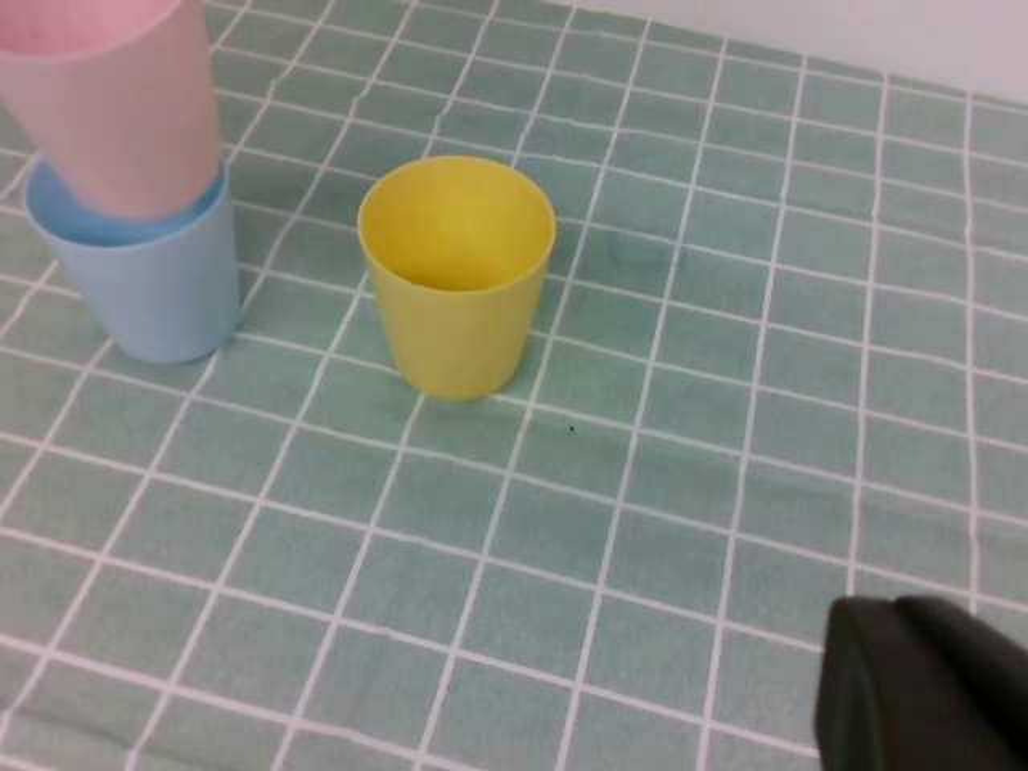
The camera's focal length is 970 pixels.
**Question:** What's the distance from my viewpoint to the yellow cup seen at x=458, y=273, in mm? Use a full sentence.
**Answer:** Relative to the camera, the yellow cup seen at x=458, y=273 sits at a depth of 448mm.

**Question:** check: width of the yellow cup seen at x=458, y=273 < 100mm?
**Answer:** yes

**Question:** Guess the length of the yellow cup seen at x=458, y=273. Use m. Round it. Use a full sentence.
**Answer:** From one end to the other, the yellow cup seen at x=458, y=273 is roughly 0.10m.

